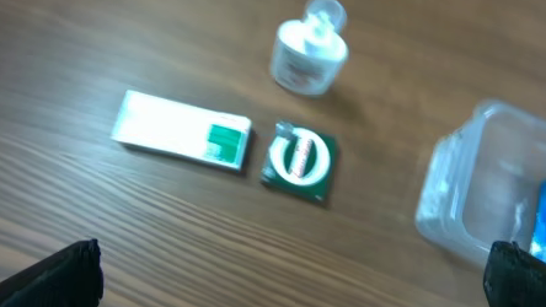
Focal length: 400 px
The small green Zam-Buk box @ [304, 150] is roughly 0.065 metres across.
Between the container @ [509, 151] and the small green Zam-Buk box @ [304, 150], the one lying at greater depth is the container.
